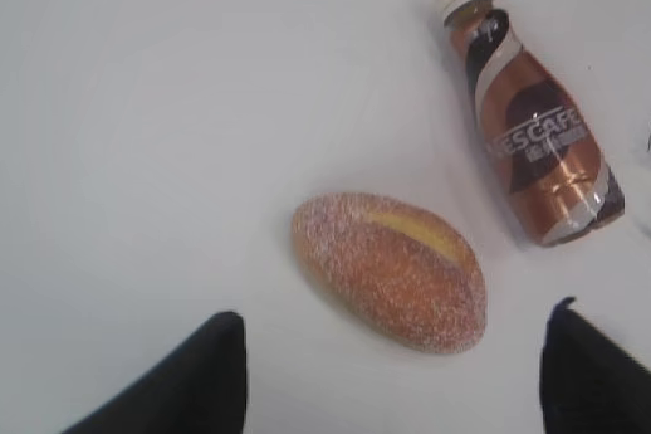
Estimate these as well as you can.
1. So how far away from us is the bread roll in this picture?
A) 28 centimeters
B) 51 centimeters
A
